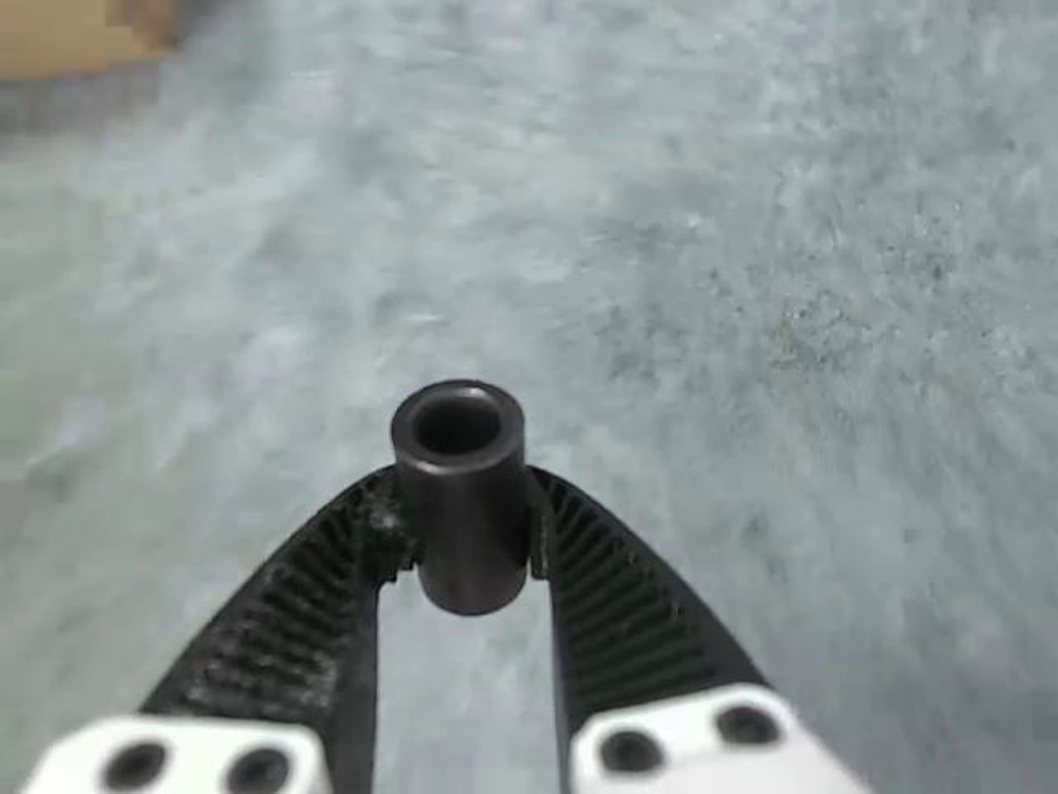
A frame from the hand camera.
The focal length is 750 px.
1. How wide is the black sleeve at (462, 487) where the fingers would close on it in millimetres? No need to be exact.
~19 mm
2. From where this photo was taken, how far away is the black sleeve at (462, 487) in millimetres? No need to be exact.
~104 mm
